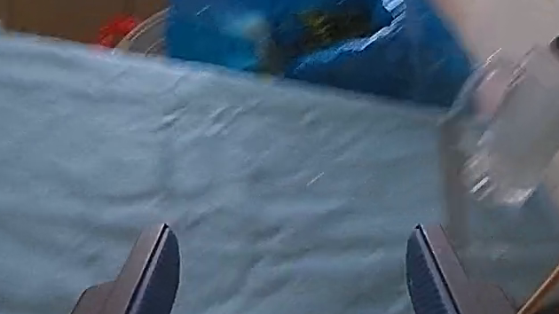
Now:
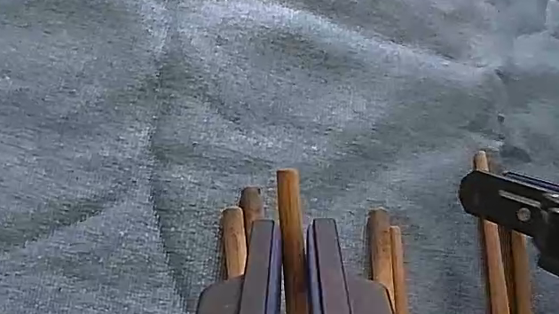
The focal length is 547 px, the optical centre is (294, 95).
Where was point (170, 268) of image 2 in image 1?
out of view
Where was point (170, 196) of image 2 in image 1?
out of view
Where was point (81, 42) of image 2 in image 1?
out of view
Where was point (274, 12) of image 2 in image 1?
out of view
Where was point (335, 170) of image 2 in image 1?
out of view
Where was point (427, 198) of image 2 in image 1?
out of view
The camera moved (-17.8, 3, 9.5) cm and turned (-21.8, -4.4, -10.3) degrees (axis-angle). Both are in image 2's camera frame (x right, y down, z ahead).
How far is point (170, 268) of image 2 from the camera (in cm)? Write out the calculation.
Match in image 1: out of view, so can't triangulate
Depth by eye: about 18.0 cm
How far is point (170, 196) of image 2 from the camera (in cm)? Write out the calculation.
Match in image 1: out of view, so can't triangulate
Depth by eye: about 19.2 cm
